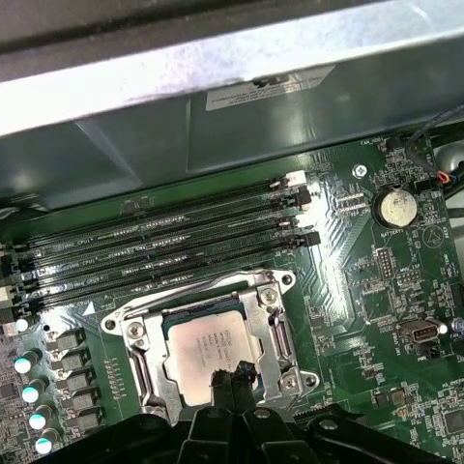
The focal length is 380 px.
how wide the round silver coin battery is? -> Close to 2.1 centimeters.
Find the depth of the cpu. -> Close to 19.4 centimeters.
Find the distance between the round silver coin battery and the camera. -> Its depth is about 20.2 centimeters.
